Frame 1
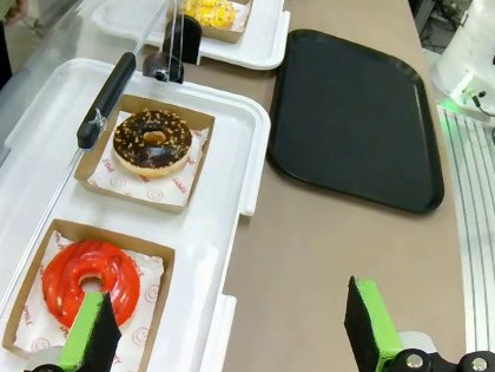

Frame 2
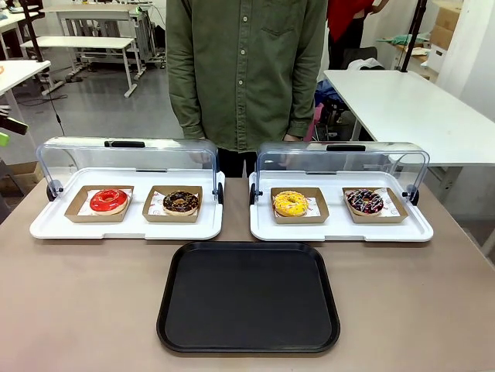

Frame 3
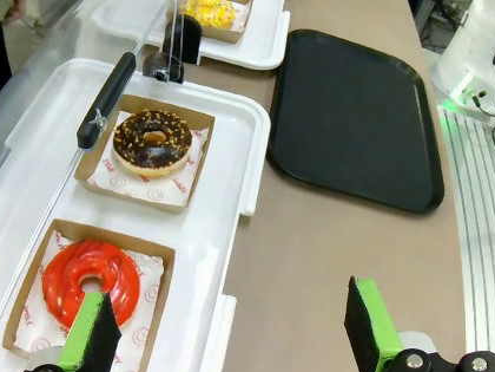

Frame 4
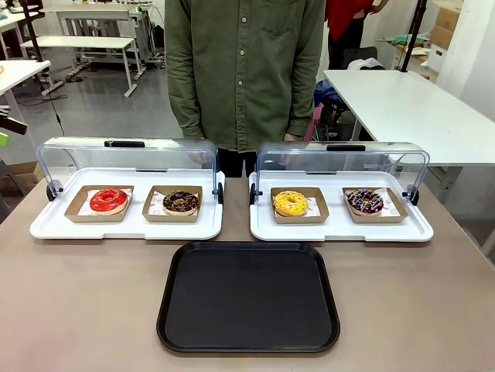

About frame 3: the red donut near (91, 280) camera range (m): 0.38
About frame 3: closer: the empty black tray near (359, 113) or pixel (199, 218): pixel (199, 218)
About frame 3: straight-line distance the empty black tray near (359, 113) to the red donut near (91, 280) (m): 0.46
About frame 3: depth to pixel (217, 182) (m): 0.51
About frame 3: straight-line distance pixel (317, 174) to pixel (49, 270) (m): 0.35
